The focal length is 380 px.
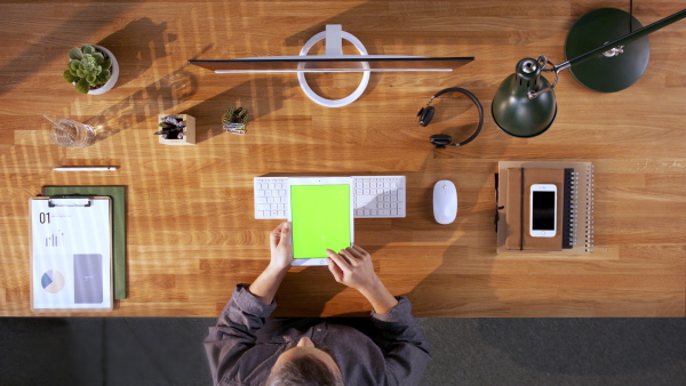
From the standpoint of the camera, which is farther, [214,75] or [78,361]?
[78,361]

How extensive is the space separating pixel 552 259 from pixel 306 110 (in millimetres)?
1014

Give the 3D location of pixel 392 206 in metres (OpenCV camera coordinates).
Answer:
(0.17, 0.05, 1.32)

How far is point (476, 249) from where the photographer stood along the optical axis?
135 centimetres

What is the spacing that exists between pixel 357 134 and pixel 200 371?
1500mm

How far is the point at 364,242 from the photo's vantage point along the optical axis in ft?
4.42

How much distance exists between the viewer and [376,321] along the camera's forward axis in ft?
4.16

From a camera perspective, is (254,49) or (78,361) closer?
(254,49)

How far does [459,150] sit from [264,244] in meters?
0.76

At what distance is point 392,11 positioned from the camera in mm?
1306

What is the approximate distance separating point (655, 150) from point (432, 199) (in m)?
0.79

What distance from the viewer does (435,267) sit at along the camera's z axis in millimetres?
1347

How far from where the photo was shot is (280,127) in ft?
4.35

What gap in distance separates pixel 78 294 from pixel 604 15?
205 centimetres

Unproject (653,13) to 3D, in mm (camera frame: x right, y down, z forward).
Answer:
(1064, -617, 1303)

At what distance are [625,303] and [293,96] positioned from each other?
1380 millimetres

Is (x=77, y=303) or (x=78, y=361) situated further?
(x=78, y=361)

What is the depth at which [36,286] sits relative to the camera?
1331mm

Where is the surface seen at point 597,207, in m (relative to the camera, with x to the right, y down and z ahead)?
(0.89, 0.05, 1.33)

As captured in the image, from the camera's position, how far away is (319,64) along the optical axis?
104 centimetres

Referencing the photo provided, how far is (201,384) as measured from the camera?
6.41 feet
